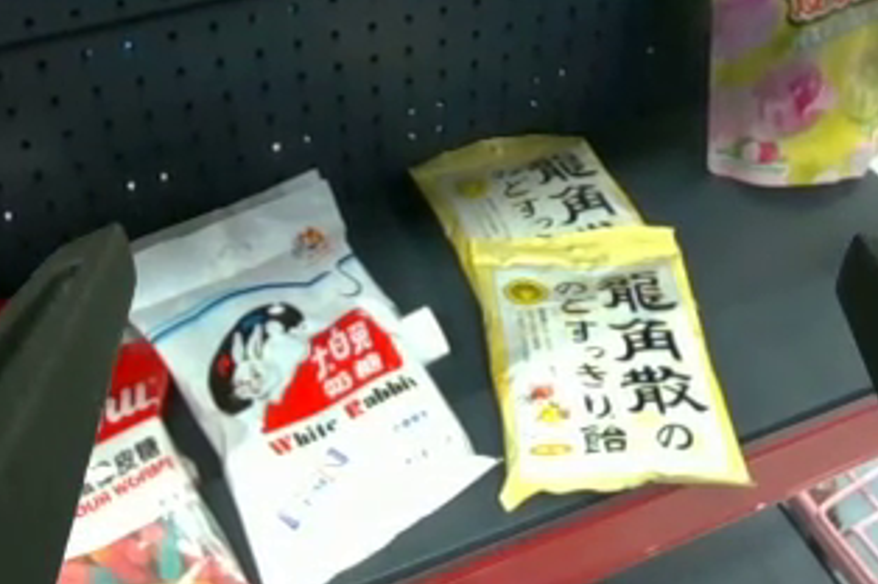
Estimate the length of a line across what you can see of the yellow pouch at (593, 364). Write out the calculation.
True span ≈ 12.1 cm
Endpoints: (497, 377), (705, 351)
Span in pixels = √((705 - 497)² + (377 - 351)²) = 210 px
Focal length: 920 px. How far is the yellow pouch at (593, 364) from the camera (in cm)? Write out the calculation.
Distance = focal length × true span / span in pixels = 920 × 12.1 / 210 = 53.0 cm
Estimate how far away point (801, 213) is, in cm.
64.1
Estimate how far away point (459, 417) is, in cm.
51.7
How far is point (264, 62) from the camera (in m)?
0.561
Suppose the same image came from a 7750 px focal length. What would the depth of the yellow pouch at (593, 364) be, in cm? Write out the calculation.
Distance = focal length × true span / span in pixels = 7750 × 12.1 / 210 = 446.5 cm
